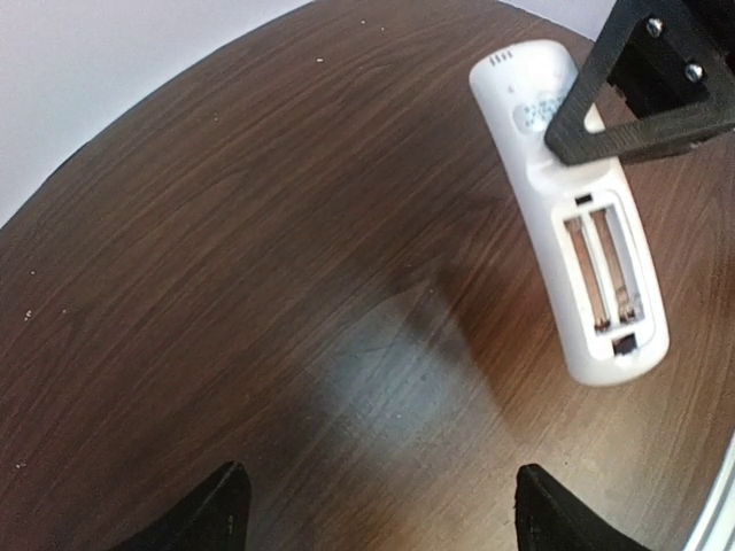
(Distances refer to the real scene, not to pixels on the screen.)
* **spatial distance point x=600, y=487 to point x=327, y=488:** 170 mm
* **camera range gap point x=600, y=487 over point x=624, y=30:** 98 mm
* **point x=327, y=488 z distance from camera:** 205 mm
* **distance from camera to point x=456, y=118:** 335 mm
